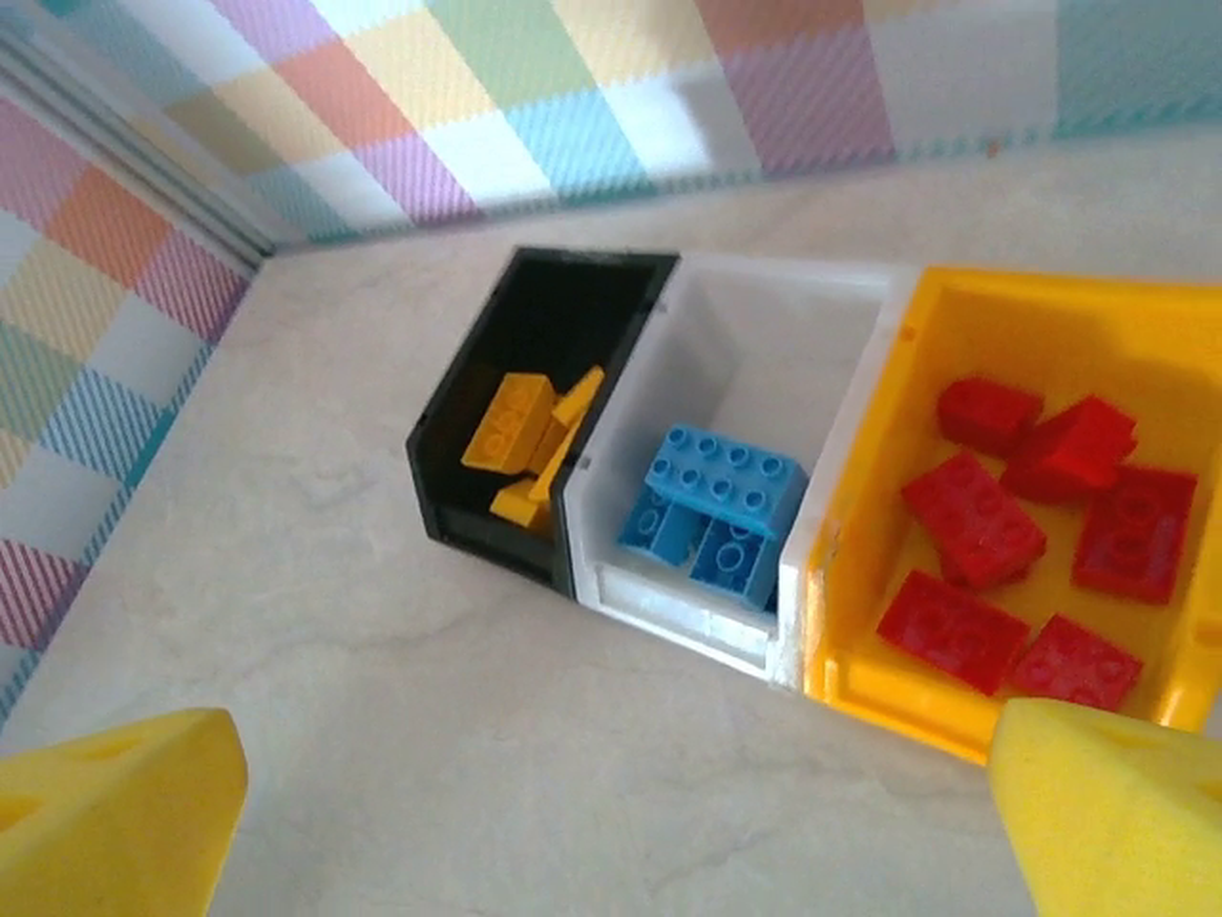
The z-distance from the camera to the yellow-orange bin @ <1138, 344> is 282 mm.
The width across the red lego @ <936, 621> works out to 31 mm.
